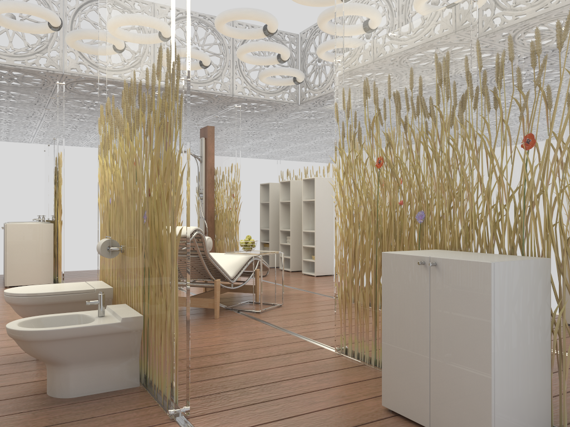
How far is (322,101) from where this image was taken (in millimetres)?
8145

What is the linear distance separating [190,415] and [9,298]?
1.51m

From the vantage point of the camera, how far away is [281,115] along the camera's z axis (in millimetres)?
9319

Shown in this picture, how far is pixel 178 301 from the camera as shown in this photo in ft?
7.47

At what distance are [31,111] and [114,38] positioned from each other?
676 centimetres

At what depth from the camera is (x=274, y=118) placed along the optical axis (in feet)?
31.4

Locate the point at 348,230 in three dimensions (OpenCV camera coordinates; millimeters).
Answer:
(400, 107, 3097)

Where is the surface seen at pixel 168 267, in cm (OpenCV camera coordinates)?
(-51, 24, 218)

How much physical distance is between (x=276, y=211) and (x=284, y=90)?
2.05 m

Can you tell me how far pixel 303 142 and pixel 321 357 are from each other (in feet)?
18.0

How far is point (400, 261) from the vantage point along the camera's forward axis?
2.18 metres

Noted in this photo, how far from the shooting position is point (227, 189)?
7802 millimetres

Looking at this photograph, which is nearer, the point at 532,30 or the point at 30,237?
the point at 532,30

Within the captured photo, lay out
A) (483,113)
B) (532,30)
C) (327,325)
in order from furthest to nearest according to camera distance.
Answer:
(327,325)
(483,113)
(532,30)

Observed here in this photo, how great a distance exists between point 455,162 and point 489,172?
8.0 inches

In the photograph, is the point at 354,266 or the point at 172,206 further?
the point at 354,266

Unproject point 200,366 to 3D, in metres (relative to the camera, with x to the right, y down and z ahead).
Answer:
(-0.50, 0.91, 2.93)

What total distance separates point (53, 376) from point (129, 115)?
4.75 feet

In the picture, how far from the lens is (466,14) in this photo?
2.33 metres

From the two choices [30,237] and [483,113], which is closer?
[483,113]

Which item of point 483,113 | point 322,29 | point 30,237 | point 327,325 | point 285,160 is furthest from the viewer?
point 285,160

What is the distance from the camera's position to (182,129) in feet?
7.37

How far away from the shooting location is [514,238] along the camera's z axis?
82.9 inches
